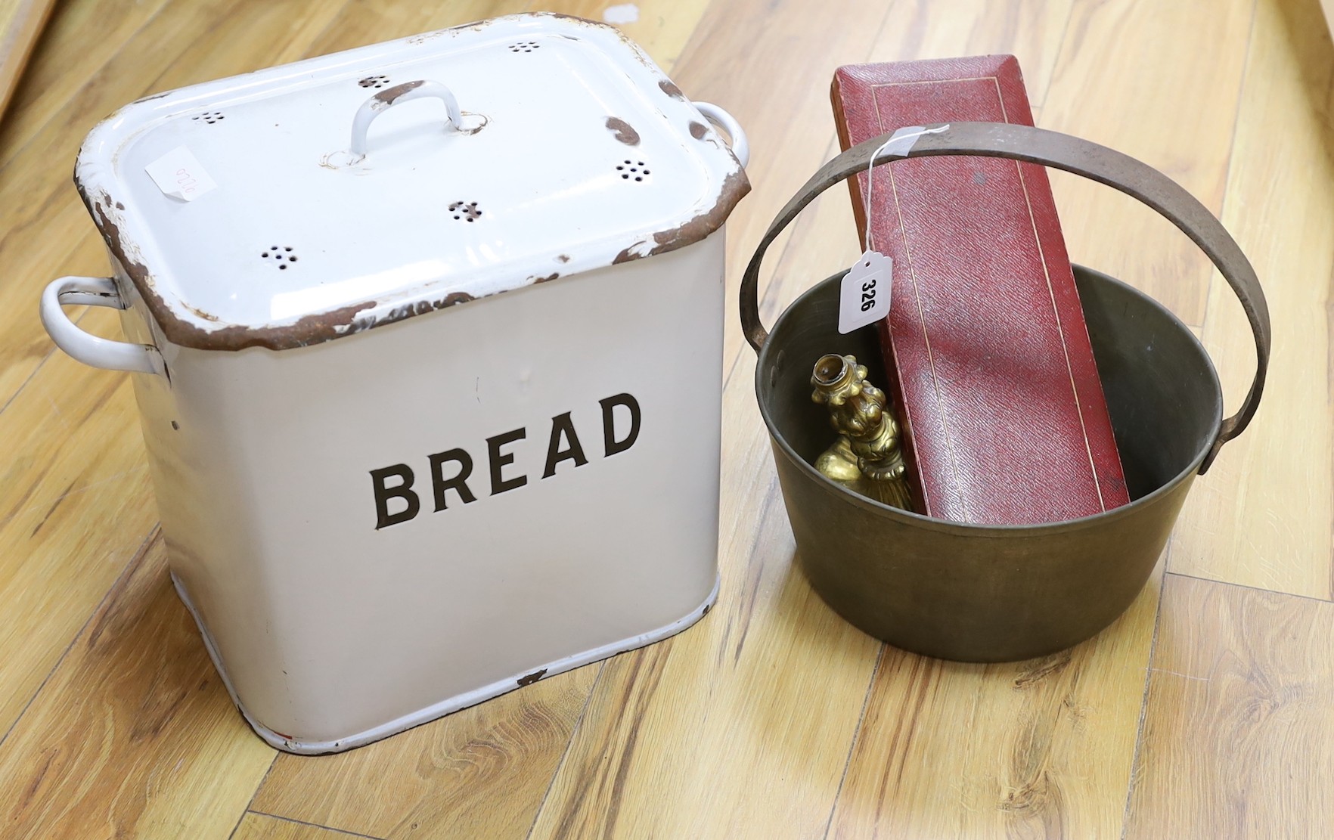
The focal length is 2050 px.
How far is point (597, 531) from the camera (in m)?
1.094
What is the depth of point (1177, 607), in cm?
118.8
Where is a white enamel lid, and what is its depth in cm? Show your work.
Position in the image: (411, 191)
Opposite edges: (101, 223), (715, 132)
Size in the image = √((715 - 101)² + (223 - 132)²) = 621 px
Physical size ≈ 30.3 cm
Depth = focal length · physical size / size in the image = 2050 · 30.3 / 621 = 100.0 cm
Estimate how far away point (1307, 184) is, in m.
1.498
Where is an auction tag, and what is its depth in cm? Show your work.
Position in the image: (864, 292)
Opposite edges: (848, 332), (882, 253)
Size in the image = √((882 - 848)² + (332 - 253)²) = 86 px
Physical size ≈ 4.6 cm
Depth = focal length · physical size / size in the image = 2050 · 4.6 / 86 = 109.7 cm
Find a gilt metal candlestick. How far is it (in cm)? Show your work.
Position in the image: (860, 434)
Opposite edges: (829, 354), (891, 506)
Size in the image = √((891 - 829)² + (506 - 354)²) = 164 px
Physical size ≈ 9.1 cm
Depth = focal length · physical size / size in the image = 2050 · 9.1 / 164 = 113.8 cm
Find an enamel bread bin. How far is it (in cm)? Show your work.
Position in the image: (420, 361)
Opposite edges: (394, 729), (447, 31)
Size in the image = √((447 - 394)² + (729 - 31)²) = 700 px
Physical size ≈ 34.9 cm
Depth = focal length · physical size / size in the image = 2050 · 34.9 / 700 = 102.2 cm
